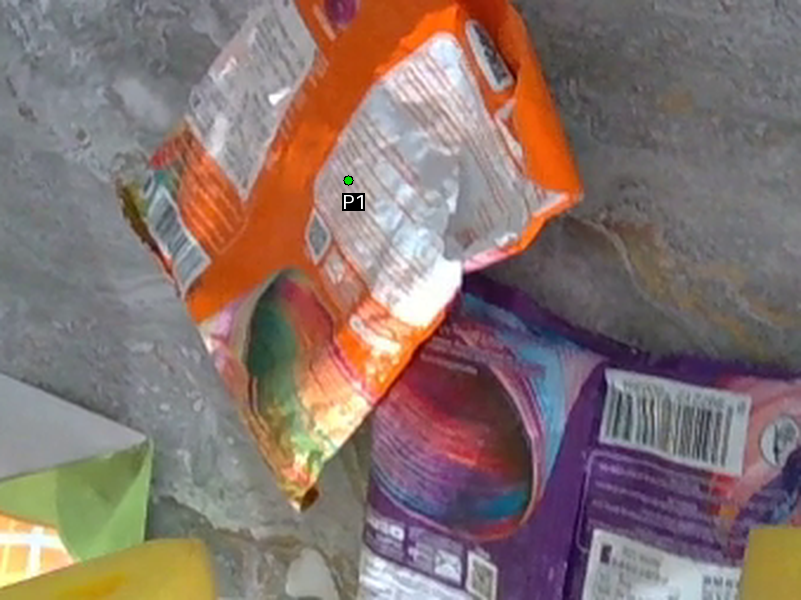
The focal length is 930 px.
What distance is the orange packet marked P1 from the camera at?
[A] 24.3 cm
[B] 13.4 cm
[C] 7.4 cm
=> A
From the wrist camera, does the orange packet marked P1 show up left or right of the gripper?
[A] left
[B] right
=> A
